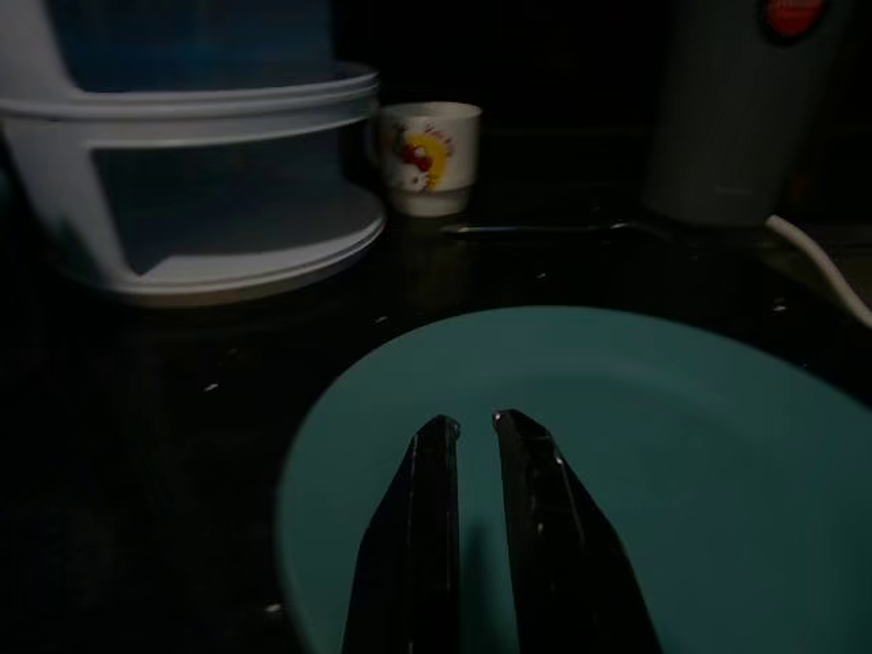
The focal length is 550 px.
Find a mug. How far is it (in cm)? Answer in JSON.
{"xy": [428, 139], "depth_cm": 43.2}
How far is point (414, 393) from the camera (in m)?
0.240
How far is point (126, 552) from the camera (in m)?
0.185
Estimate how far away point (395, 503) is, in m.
0.081
